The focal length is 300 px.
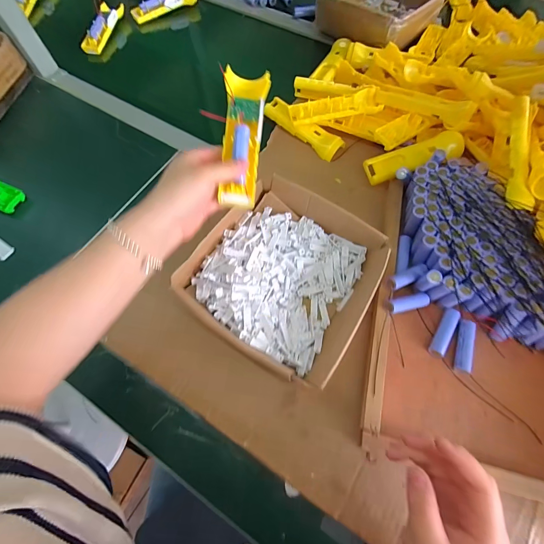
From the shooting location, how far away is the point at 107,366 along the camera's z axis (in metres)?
0.410

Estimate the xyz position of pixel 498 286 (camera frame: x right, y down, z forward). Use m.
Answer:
(0.266, 0.017, 0.352)

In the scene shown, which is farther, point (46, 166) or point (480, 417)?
point (46, 166)

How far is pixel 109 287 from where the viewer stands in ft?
0.942

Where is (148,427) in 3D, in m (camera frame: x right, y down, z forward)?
(-0.156, 0.196, 0.377)

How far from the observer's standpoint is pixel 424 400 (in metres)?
0.367

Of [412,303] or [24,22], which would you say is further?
[24,22]

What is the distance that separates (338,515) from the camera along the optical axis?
13.00 inches

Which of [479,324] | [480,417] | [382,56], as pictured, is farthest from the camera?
[382,56]

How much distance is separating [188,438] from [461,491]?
0.296 meters

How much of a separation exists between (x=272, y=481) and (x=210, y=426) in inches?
4.04

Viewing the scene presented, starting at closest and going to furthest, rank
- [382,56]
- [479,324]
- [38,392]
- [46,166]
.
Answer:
[38,392]
[479,324]
[382,56]
[46,166]

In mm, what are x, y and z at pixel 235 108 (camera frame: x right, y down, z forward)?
(-43, -191, 349)

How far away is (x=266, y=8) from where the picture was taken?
73.7cm

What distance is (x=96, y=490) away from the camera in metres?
0.278

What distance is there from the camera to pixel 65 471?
256mm

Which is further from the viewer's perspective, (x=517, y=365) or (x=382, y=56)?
(x=382, y=56)

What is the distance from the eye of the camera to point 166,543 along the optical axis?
0.426 m

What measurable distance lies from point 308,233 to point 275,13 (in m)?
0.653

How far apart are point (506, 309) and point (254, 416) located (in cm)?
33.4

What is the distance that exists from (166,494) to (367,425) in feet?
1.102

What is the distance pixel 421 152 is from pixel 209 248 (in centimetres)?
36.3

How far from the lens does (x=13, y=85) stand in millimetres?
602
